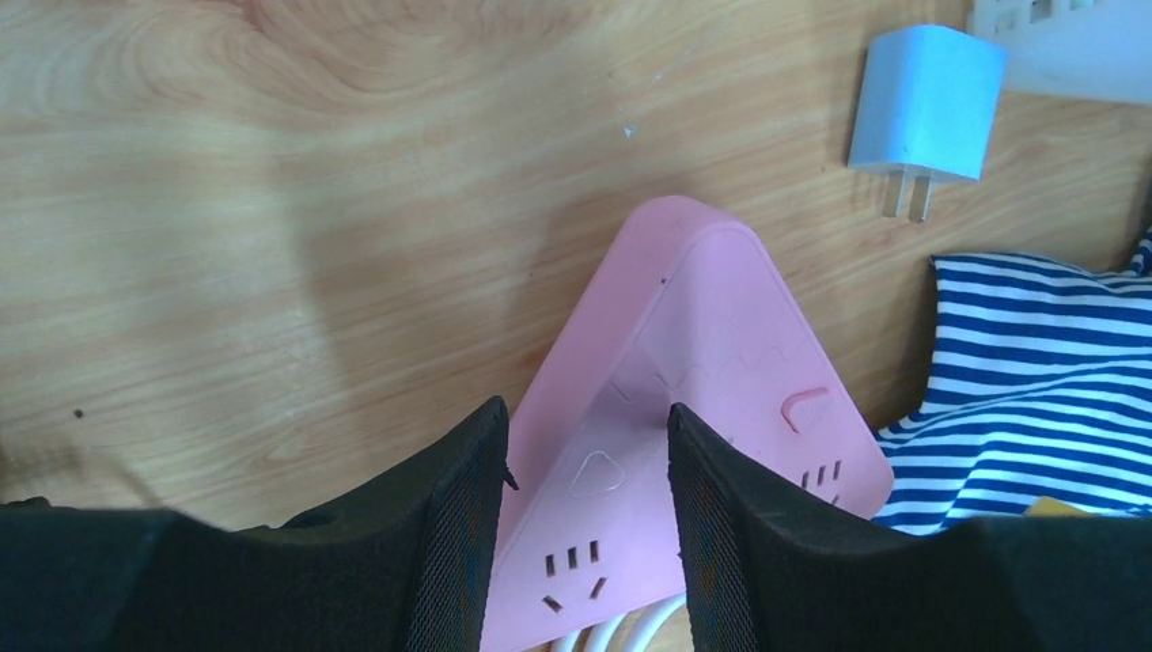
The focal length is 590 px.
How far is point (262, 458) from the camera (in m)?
0.16
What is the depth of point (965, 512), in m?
0.26
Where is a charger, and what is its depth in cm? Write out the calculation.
Position in the image: (933, 68)
Endpoints: (858, 110), (989, 134)
Apparent size = sqrt((989 - 858)^2 + (134 - 110)^2) = 133 px
Physical size ≈ 4.3 cm
Depth = focal length * physical size / apparent size = 590 * 4.3 / 133 = 19.1 cm
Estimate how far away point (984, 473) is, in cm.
25.6
